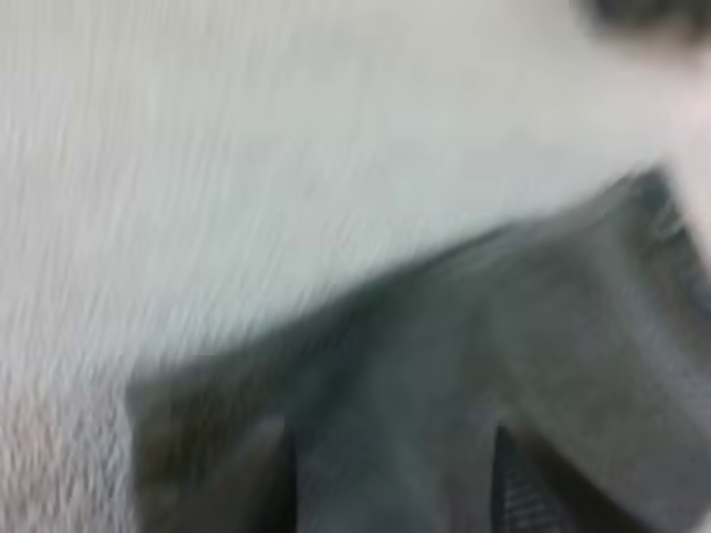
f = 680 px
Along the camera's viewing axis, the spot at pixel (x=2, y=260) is 0.169 m out.
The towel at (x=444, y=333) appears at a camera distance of 0.159 m.
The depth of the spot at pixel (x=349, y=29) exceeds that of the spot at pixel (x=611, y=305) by 0.069 m.
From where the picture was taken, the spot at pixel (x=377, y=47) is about 0.274 m away.
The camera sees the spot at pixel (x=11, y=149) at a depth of 0.181 m.
